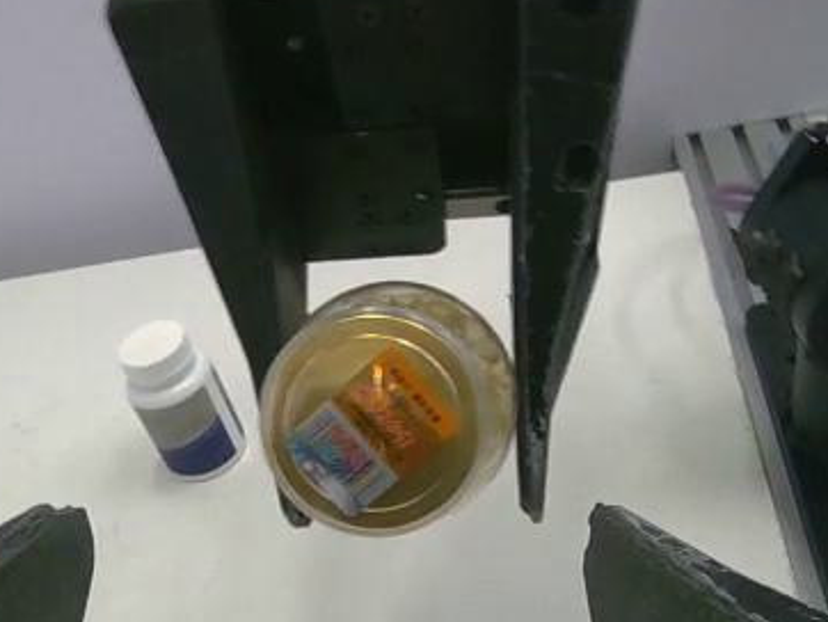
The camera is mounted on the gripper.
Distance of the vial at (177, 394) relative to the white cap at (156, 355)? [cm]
approximately 2.4 cm
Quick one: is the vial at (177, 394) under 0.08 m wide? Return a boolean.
true
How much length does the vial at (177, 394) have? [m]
approximately 0.094 m
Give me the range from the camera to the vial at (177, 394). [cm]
approximately 48.1 cm
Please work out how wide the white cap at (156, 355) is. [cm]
approximately 3.9 cm
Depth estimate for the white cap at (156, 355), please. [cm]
approximately 47.3 cm
